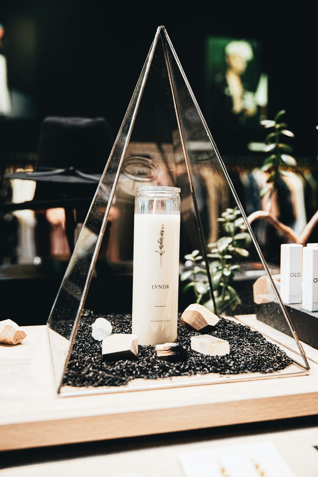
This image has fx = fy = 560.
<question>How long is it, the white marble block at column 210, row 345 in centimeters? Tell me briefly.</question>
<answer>Approximately 4.7cm.</answer>
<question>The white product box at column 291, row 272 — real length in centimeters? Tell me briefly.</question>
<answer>Roughly 8.5cm.</answer>
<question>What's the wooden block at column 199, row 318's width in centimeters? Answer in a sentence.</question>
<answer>I'd estimate 4.8cm.</answer>
